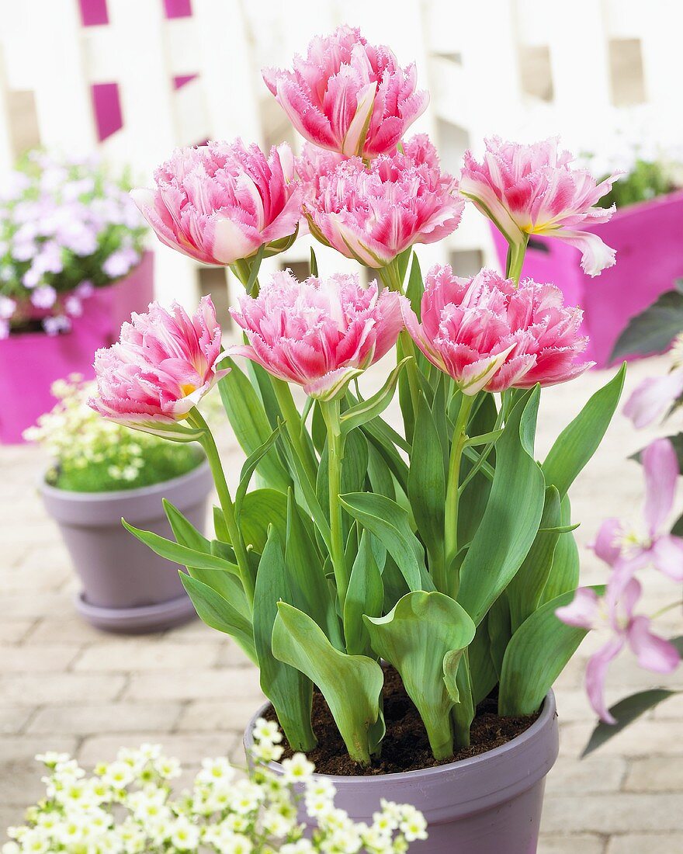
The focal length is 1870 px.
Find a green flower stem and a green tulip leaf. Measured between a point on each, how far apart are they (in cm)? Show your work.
Green flower stem: at (282, 386), depth ~ 104.7 cm
Green tulip leaf: at (505, 513), depth ~ 105.9 cm
Difference across the image ~ 14.6 cm
Depth difference = 105.9 - 104.7 = 1.2 cm
Distance = sqrt(difference across the image**2 + depth difference**2) = sqrt(14.6**2 + 1.2**2) = 14.6 cm
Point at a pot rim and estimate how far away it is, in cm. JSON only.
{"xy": [433, 770], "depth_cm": 103.6}
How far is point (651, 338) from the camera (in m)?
1.101
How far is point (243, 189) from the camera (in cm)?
98.4
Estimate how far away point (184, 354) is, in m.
0.989
